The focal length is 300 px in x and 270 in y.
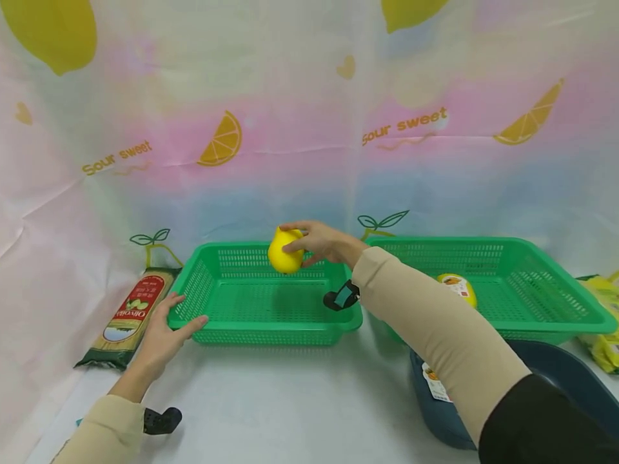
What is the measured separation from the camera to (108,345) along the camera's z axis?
0.516m

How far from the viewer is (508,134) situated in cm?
54.9

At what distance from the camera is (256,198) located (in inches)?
24.91

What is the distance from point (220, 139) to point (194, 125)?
54 mm

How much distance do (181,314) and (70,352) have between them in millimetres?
189

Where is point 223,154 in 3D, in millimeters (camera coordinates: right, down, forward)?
(-171, -171, 586)

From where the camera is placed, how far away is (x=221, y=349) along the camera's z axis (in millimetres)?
545

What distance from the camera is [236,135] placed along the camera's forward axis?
0.574 meters

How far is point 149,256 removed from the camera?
712mm

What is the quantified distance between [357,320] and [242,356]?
0.223m

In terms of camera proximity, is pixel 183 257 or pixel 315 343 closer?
pixel 315 343

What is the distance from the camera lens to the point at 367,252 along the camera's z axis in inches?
15.61

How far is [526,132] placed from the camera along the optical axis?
1.811ft

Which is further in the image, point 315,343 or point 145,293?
point 145,293

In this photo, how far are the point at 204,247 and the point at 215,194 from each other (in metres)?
0.132

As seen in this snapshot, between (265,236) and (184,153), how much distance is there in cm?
25.7

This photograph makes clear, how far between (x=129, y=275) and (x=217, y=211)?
263mm

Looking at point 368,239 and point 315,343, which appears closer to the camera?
point 315,343

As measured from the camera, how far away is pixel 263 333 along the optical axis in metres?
0.560

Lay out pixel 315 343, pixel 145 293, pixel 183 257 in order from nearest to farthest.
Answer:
pixel 315 343 → pixel 145 293 → pixel 183 257

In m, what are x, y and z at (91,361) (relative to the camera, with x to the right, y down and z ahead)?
(-0.377, 0.250, 0.492)

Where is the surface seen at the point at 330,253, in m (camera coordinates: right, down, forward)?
(0.032, 0.037, 0.463)

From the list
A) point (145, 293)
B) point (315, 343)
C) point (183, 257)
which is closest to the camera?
point (315, 343)
